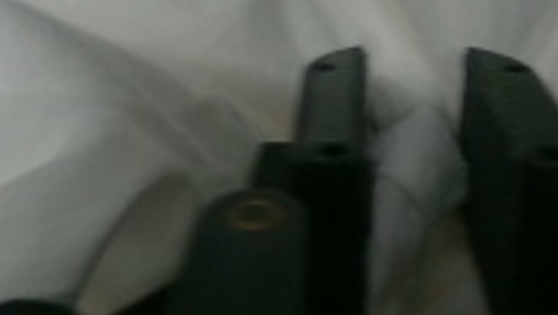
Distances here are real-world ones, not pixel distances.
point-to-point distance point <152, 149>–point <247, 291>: 51 millimeters.
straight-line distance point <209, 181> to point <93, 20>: 39 millimeters.
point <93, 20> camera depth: 124 millimeters.
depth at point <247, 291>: 63 millimeters.
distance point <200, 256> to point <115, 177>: 42 millimeters.
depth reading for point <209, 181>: 108 millimeters.
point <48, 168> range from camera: 106 millimeters.
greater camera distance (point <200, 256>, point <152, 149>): Point <152, 149>.
